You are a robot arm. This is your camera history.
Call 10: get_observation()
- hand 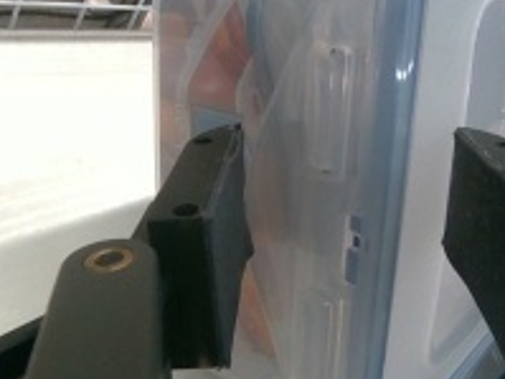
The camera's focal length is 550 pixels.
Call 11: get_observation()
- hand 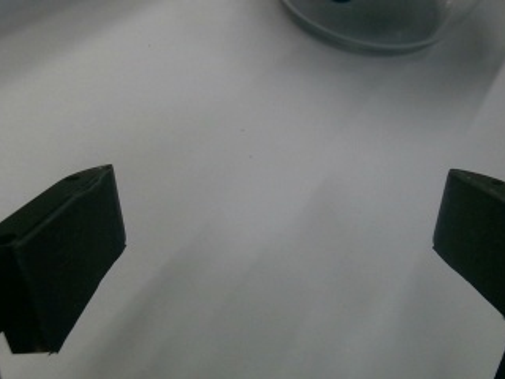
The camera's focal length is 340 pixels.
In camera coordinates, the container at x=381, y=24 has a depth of 22 cm.
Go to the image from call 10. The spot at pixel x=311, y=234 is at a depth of 13 cm.
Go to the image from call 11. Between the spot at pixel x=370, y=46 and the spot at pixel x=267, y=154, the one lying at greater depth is the spot at pixel x=370, y=46.
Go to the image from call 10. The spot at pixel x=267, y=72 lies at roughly 13 cm from the camera.
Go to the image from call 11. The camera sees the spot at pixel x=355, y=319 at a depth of 12 cm.
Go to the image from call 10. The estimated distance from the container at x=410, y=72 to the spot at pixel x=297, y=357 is 9 cm.
